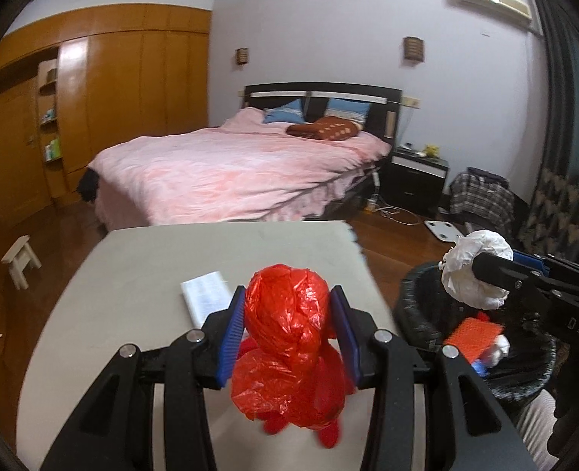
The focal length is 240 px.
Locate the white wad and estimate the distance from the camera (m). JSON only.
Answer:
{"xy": [461, 280], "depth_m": 0.126}

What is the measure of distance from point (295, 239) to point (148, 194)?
1.613 ft

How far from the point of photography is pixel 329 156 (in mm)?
1146

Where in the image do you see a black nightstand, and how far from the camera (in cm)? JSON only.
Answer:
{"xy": [418, 176], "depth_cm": 163.7}

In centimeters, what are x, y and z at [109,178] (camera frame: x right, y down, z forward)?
(-85.2, -27.0, 83.9)

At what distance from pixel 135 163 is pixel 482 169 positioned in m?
2.55

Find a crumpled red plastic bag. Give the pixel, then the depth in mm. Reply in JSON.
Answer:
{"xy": [288, 348], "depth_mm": 98}

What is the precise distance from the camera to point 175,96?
263.0cm

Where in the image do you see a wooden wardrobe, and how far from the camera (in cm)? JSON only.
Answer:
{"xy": [109, 100], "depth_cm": 183.8}

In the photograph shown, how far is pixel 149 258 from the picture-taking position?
0.39 meters

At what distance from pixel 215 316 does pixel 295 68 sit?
2.85 metres

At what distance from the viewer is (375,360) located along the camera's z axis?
67 millimetres

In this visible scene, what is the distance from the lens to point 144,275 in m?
0.35

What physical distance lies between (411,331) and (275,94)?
282.6cm

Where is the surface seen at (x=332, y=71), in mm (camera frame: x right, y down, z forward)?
(449, -1699, 1976)

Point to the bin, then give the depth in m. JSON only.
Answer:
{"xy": [414, 314], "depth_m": 0.264}

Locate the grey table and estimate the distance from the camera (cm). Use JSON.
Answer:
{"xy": [136, 275], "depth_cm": 34.4}

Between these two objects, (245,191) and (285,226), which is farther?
(245,191)

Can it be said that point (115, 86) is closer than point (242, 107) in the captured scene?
Yes

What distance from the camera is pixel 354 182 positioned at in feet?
4.64

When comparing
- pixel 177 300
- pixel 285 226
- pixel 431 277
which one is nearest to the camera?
pixel 177 300

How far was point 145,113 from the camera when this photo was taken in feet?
7.73

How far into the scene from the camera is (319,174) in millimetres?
1051
